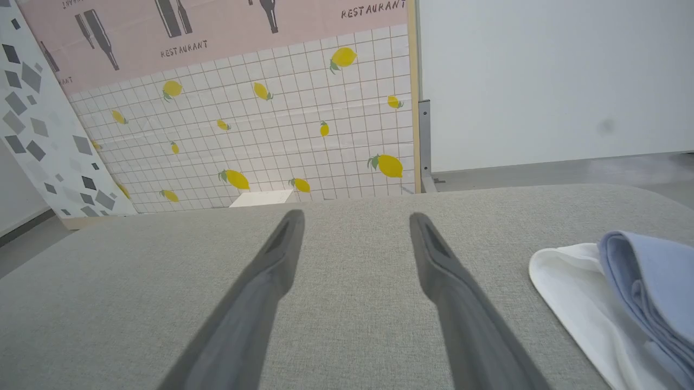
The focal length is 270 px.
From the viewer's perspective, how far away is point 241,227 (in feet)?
1.35

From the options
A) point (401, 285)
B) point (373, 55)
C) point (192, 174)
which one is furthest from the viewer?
point (192, 174)

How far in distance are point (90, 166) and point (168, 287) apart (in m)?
1.23

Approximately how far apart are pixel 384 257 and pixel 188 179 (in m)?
1.05

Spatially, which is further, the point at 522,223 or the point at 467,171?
the point at 467,171

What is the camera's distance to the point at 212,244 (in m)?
0.38

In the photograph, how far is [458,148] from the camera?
3.414ft

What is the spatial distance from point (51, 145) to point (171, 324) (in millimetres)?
1416

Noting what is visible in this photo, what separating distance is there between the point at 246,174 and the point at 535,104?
42.66 inches

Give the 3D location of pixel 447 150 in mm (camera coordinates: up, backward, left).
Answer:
(172, -1052, -394)

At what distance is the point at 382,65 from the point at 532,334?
0.75m

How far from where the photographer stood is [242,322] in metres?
0.07

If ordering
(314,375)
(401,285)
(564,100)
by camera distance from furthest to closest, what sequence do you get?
(564,100), (401,285), (314,375)

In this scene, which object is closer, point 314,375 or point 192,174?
point 314,375

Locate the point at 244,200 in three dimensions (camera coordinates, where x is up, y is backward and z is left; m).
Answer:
(-0.024, -1.010, 0.393)

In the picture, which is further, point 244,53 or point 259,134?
point 259,134

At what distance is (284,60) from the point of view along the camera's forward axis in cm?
80.3

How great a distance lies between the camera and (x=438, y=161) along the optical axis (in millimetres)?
1077

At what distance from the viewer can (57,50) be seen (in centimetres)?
86.9

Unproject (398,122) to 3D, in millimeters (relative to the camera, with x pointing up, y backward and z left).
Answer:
(229, -842, -159)

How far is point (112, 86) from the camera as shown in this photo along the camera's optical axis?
913 mm

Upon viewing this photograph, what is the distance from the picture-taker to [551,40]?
2.719 ft

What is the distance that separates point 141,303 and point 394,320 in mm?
285
